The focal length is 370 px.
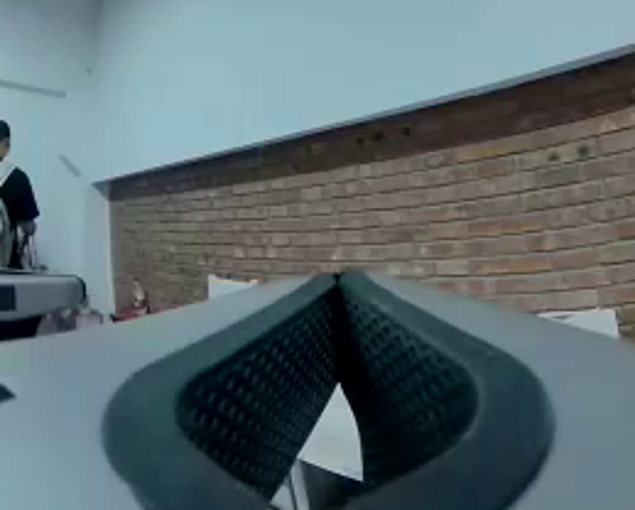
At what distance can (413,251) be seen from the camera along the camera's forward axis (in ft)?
4.118

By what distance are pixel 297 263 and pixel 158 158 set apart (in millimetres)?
1023

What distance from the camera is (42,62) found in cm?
227.2

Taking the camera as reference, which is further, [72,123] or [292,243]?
[72,123]

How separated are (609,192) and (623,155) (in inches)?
4.24

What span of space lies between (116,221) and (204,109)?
1567 millimetres

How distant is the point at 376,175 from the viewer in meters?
1.287

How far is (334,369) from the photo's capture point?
0.123m

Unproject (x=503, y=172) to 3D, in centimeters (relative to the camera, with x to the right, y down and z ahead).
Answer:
(55.2, -21.1, 101.5)

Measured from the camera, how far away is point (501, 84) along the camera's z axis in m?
0.854

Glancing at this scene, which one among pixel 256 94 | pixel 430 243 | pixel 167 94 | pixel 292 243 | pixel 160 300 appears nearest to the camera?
pixel 430 243

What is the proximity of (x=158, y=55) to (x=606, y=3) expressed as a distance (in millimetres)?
2187

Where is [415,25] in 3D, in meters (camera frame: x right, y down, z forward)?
(0.298, -0.664, 0.931)

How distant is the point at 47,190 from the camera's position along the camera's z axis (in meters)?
2.466

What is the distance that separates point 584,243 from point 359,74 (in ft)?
2.804

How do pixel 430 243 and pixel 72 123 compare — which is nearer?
pixel 430 243

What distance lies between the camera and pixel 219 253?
192.0 cm

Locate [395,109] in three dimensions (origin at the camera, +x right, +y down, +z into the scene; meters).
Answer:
(0.238, -0.426, 1.040)

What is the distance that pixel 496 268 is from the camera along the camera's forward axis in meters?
1.094

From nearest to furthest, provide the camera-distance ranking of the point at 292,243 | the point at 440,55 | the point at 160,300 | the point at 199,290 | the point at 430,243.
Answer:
the point at 440,55 < the point at 430,243 < the point at 292,243 < the point at 199,290 < the point at 160,300

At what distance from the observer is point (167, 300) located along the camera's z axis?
7.626 ft

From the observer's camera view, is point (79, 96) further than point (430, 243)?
Yes

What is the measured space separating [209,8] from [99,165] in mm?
1566
